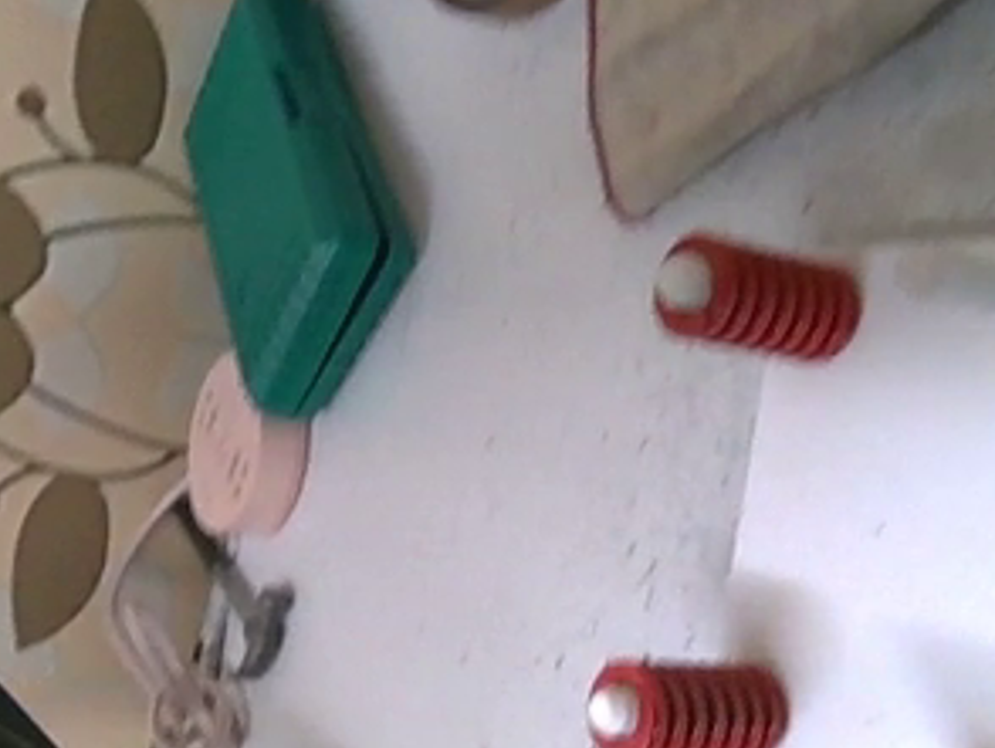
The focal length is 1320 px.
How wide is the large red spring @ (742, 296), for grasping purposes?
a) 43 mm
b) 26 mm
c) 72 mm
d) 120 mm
b) 26 mm

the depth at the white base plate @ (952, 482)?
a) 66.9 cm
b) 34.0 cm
b) 34.0 cm

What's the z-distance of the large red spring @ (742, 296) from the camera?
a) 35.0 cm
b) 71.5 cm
a) 35.0 cm

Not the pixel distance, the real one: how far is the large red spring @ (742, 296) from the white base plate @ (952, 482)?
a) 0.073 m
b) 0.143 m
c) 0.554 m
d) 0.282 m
a) 0.073 m

